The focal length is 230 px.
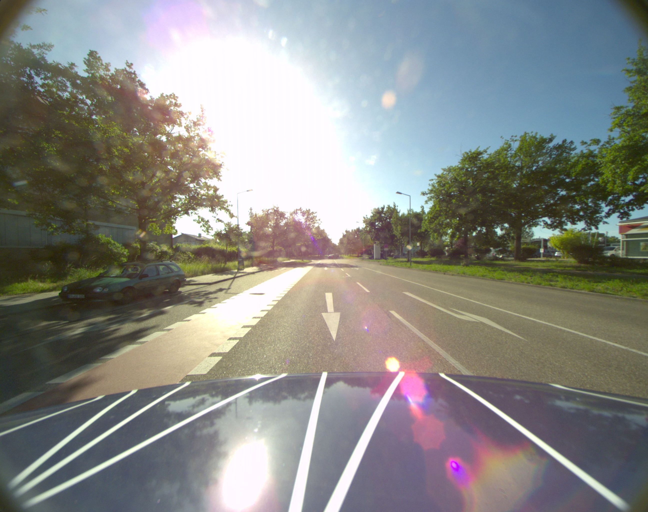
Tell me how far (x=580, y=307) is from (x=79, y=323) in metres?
14.9

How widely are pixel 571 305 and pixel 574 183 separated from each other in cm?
2193

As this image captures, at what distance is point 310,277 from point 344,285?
4919 mm

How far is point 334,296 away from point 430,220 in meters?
15.2

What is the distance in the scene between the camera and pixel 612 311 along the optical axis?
263 inches

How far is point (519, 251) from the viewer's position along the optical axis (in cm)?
2429

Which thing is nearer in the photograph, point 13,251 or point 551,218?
point 13,251

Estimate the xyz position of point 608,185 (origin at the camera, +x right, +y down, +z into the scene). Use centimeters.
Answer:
(1239, -320, 997)

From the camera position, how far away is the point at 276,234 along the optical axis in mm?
49473

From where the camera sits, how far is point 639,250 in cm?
2296

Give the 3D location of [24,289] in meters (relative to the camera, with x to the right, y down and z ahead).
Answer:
(-12.66, 1.29, 9.59)

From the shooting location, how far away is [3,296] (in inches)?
341

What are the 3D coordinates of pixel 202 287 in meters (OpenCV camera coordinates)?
(-6.86, 1.59, 12.75)

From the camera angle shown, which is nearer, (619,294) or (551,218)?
(619,294)

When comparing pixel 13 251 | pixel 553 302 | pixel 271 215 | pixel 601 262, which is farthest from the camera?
pixel 271 215

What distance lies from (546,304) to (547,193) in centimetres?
2150

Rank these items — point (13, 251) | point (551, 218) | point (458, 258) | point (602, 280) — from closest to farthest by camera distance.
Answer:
point (602, 280) < point (13, 251) < point (551, 218) < point (458, 258)

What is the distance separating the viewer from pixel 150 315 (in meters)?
6.91

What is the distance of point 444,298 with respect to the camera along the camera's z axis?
846 centimetres

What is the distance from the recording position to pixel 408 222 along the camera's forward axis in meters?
31.2

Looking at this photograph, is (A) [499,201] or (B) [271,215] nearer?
(A) [499,201]

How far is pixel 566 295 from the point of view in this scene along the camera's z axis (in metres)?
9.26

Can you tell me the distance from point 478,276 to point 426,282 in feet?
15.0
